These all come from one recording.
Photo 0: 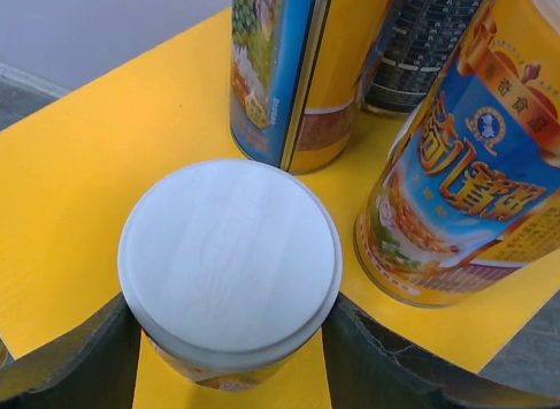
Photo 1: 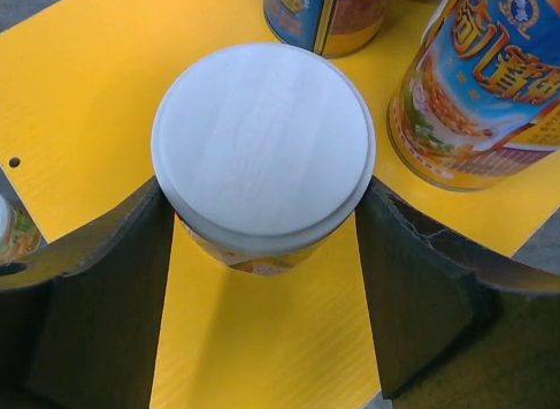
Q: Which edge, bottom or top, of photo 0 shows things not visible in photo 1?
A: Top.
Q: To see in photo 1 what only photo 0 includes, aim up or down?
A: Up.
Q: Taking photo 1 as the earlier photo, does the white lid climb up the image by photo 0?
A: No.
